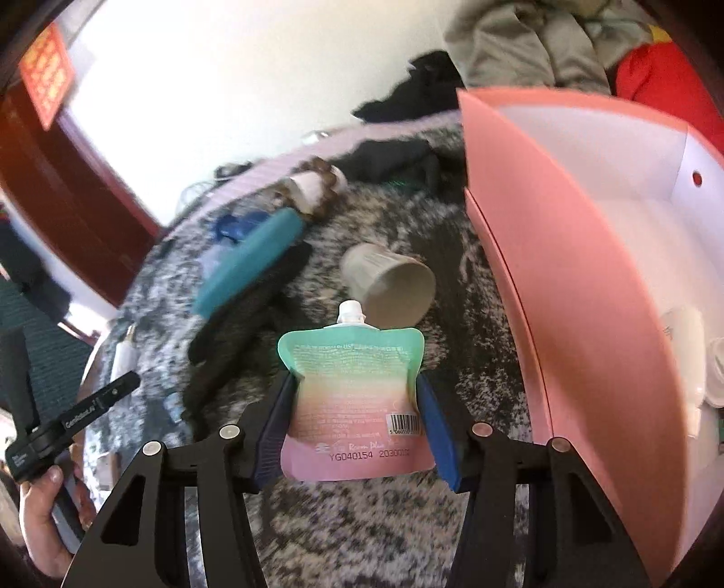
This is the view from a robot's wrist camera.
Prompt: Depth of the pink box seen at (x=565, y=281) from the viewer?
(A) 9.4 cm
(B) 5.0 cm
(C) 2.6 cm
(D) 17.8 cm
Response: A

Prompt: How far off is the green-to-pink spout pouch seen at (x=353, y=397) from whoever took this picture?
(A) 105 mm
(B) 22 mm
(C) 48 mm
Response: A

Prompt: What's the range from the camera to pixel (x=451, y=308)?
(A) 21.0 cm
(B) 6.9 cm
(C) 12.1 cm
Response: A

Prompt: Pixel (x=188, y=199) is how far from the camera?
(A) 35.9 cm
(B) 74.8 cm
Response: B

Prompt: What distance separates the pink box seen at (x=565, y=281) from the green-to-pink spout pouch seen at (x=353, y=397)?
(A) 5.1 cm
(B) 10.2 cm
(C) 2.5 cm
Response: B

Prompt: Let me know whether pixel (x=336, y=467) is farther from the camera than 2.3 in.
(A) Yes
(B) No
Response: A

